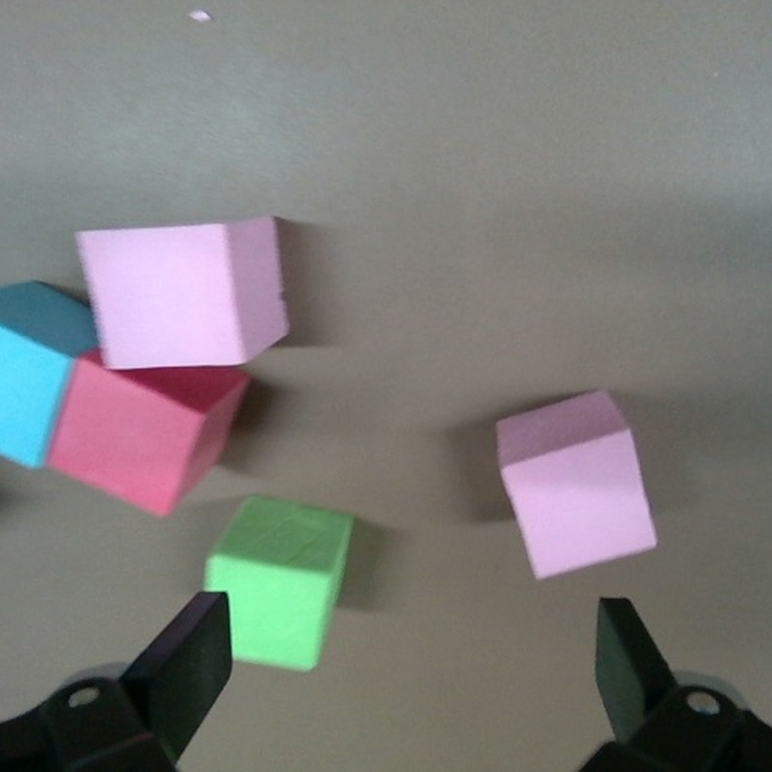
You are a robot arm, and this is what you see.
Can you tell me whether the pink block at pixel [568, 462] or the pink-red block at pixel [143, 433] is closer to the gripper's fingertips?
pink block

Is the pink-red block at pixel [143, 433] positioned on the right or on the left of the green block at pixel [279, 558], as seen in the image?
left

From the gripper's fingertips, is the light blue block at pixel [10, 341] farther than 100 millimeters away in a straight line? Write 1 for yes and 0 for no.
1

With respect to the green block at pixel [279, 558], does the light blue block at pixel [10, 341] appear down or up in the frame?
up

Does a 80 millimeters forward stroke of the gripper carry the fingertips past the green block at pixel [279, 558]? Write 1 for yes and 0 for no.
0

